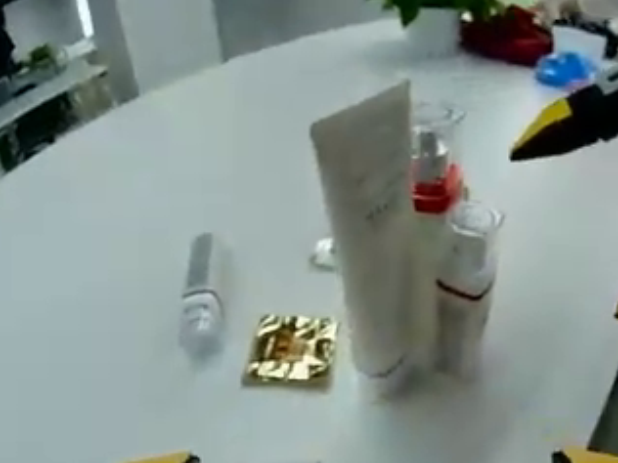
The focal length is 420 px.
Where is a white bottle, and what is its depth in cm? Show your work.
Location: (468, 270)
Edge pixels: (437, 284), (491, 292)
Span in pixels = sqrt((491 - 437)^2 + (292 - 284)^2) = 55 px
Real span ≈ 2.9 cm
Distance = focal length * real span / span in pixels = 420 * 2.9 / 55 = 22.1 cm
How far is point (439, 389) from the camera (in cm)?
26.4
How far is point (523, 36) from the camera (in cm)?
81.2
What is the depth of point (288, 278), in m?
0.352
